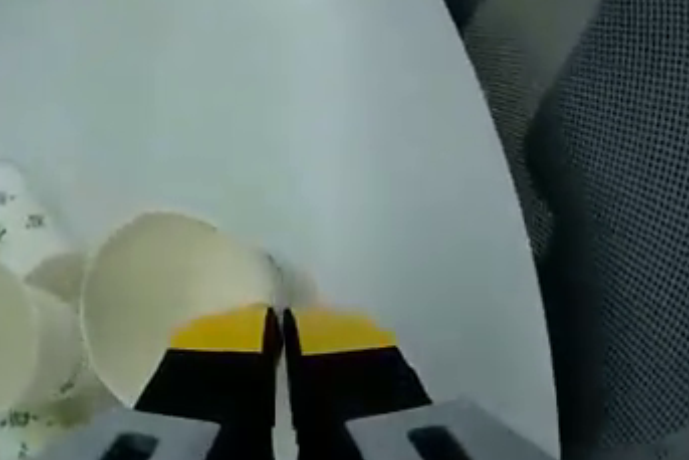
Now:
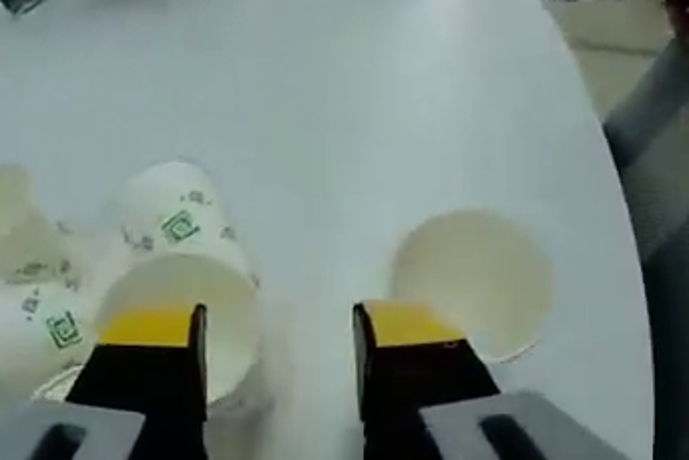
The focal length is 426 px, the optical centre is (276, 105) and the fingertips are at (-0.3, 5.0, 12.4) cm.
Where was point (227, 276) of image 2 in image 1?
[4, 278]
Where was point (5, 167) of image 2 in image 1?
out of view
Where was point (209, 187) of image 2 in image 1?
[17, 181]
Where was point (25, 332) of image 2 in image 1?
out of view
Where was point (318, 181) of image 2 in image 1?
[124, 130]
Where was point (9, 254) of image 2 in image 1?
out of view
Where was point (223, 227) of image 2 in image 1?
[29, 217]
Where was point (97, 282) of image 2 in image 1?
out of view
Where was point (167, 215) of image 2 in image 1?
out of view
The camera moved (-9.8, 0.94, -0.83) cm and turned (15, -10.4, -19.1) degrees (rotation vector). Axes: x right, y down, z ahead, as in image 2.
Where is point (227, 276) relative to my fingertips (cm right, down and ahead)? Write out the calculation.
Match in image 1: (4, 278)
Lens distortion: too large to triangulate
Depth by eye ≈ 16.0 cm
Right of the camera ≈ -1.9 cm
Down from the camera ≈ 6.8 cm
From the fingertips = (right, down, depth) - fingertips = (-1.9, 6.8, 16.0) - (-0.3, 5.0, 12.4) = (-1.6, 1.8, 3.6) cm
Is that point where the fingertips would close? no
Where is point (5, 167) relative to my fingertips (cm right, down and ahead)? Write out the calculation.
Match in image 1: out of view, so can't triangulate
Depth by eye ≈ 23.8 cm
Right of the camera ≈ -17.9 cm
Down from the camera ≈ 4.1 cm
From the fingertips = (right, down, depth) - fingertips = (-17.9, 4.1, 23.8) - (-0.3, 5.0, 12.4) = (-17.6, -0.9, 11.4) cm
Is that point where the fingertips would close? no
